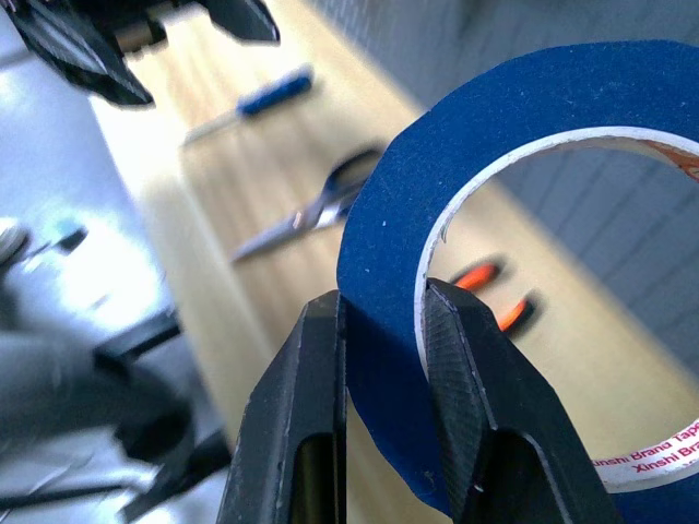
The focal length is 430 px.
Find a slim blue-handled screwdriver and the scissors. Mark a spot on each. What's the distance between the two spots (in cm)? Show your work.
Slim blue-handled screwdriver: pixel (295, 84), depth: about 44.4 cm
Scissors: pixel (329, 210), depth: about 37.1 cm
Gap across the image: about 14.4 cm
Depth gap = 44.4 - 37.1 = 7.3 cm
Total distance = sqrt(gap across the image^2 + depth gap^2) = sqrt(14.4^2 + 7.3^2) = 16.1 cm
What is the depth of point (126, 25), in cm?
20.4
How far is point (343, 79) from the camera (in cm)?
45.1
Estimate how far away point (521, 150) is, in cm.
9.9
